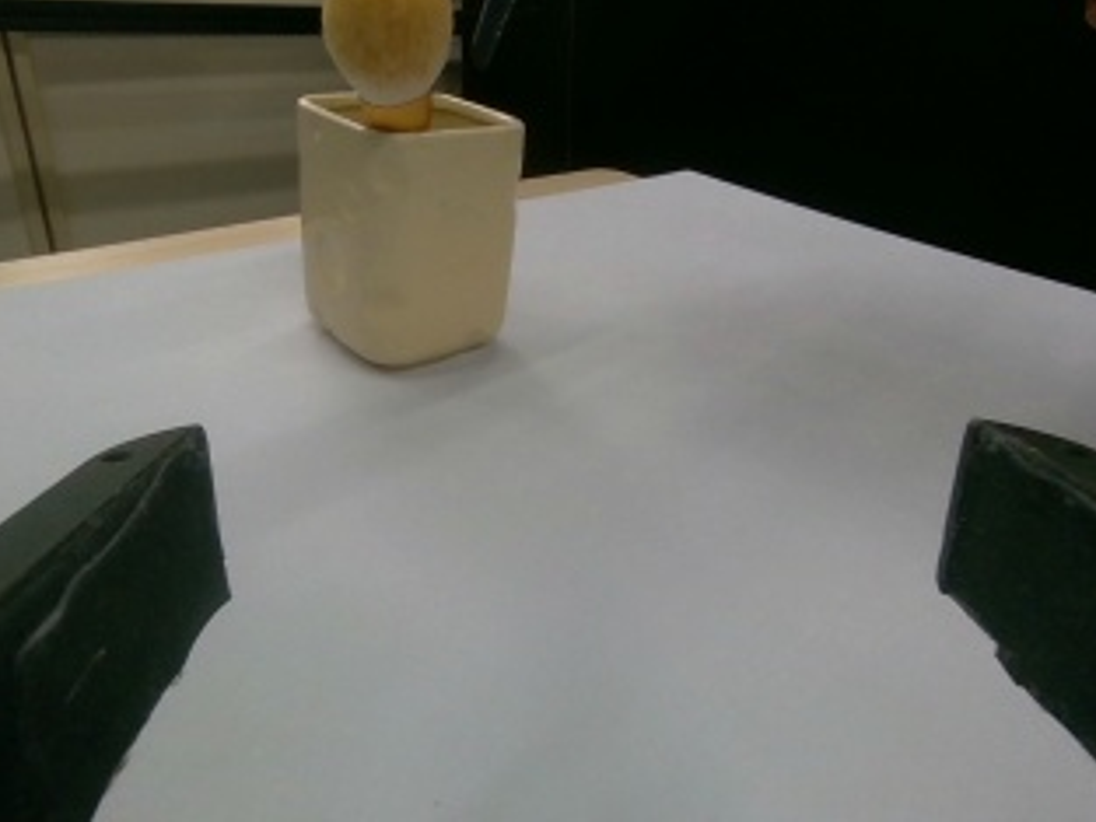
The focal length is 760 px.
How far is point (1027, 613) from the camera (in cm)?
7.7
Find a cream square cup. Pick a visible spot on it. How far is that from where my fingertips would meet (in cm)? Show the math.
Where the fingertips would meet: pixel (570, 453), depth ≈ 11.4 cm
Cream square cup: pixel (404, 194), depth ≈ 30.6 cm
Forward = object depth − fingertip depth = 30.6 − 11.4 = 19.2 cm
Right of the fingertips ≈ -5.0 cm
Down from the fingertips ≈ -9.2 cm
Straight-line distance = √(forward² + right² + down²) = √(19.2² + (-5.0)² + (-9.2)²) = 21.9 cm
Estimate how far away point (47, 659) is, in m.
0.061
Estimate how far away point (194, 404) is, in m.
0.316
